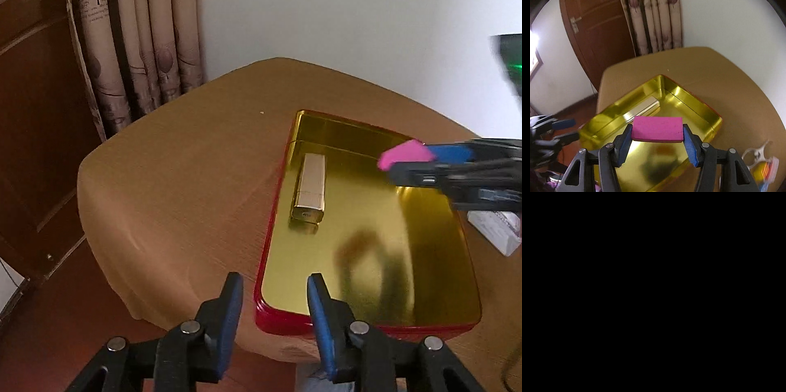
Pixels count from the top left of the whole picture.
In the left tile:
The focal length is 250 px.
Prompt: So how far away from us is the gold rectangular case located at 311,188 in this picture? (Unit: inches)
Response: 10.1 inches

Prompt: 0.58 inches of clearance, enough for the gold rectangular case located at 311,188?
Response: no

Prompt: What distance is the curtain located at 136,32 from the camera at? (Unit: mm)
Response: 542 millimetres

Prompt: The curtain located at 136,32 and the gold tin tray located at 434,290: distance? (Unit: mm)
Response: 908 millimetres

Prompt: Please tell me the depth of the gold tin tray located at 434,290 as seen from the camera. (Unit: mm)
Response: 203 millimetres

